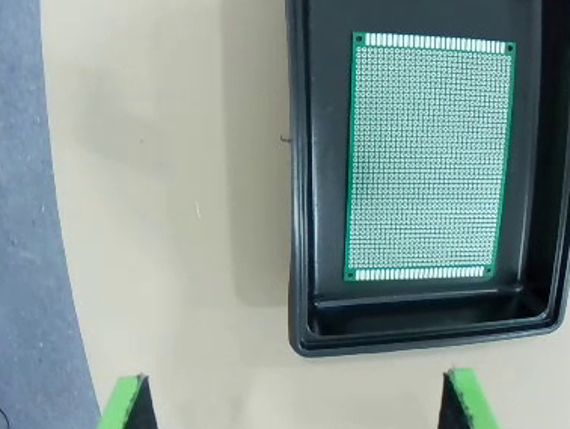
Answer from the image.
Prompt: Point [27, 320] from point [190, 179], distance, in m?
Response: About 1.156 metres, straight-line.

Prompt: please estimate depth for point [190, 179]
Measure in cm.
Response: The camera is 25.1 centimetres from point [190, 179].

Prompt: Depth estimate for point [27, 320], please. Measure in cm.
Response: It's 121.0 centimetres away.

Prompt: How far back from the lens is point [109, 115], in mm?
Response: Roughly 239 millimetres.

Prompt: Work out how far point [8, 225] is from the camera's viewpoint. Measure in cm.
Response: It's roughly 113.6 centimetres from the lens.

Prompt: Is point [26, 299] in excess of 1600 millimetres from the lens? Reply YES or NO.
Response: NO

